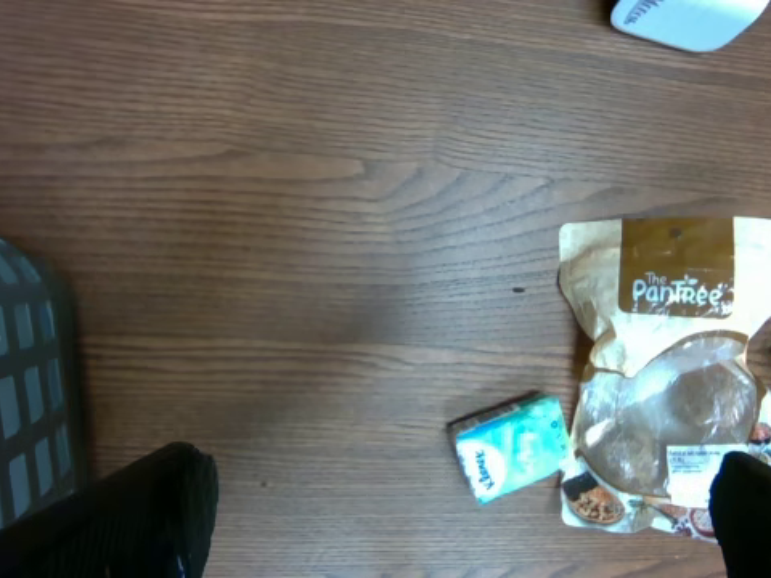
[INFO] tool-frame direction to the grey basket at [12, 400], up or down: down
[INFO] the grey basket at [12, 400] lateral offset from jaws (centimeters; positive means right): -20.4
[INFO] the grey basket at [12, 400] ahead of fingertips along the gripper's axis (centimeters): 11.8
